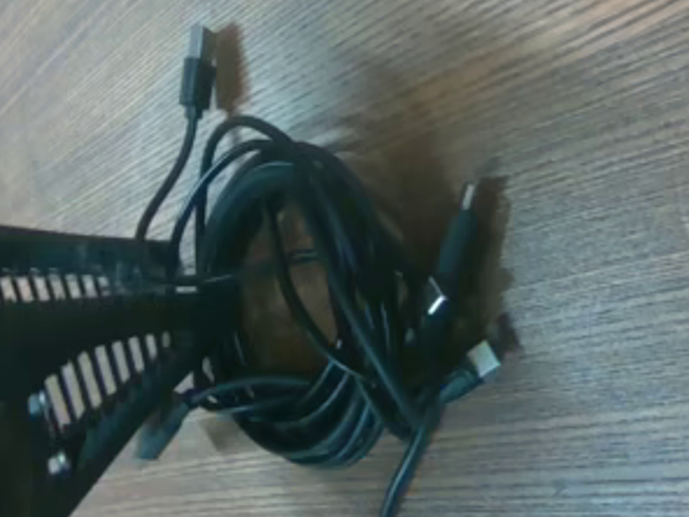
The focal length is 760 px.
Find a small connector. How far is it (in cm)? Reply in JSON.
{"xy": [199, 78], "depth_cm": 26.6}
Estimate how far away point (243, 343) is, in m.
0.251
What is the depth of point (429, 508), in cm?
21.1
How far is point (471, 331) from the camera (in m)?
0.201
